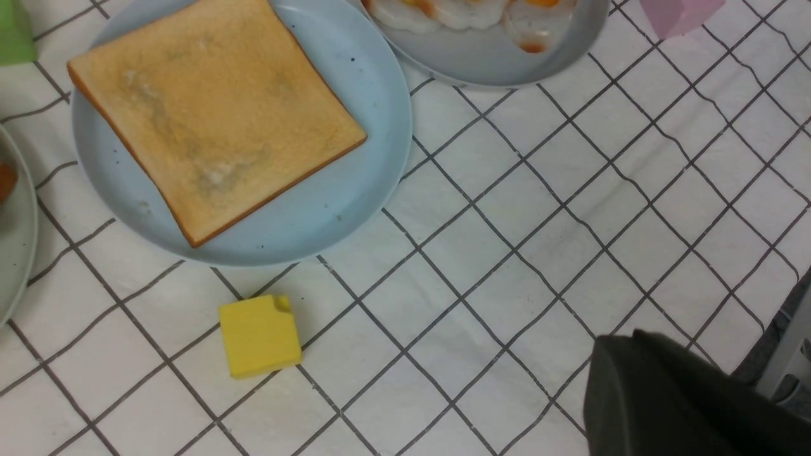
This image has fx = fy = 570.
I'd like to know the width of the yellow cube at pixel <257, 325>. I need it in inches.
Approx. 1.4in.

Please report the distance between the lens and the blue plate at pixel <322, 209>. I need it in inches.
Approx. 13.4in.

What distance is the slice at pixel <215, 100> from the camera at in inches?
Approx. 12.6in.

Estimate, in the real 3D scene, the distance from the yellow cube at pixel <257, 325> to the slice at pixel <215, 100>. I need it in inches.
Approx. 5.1in.

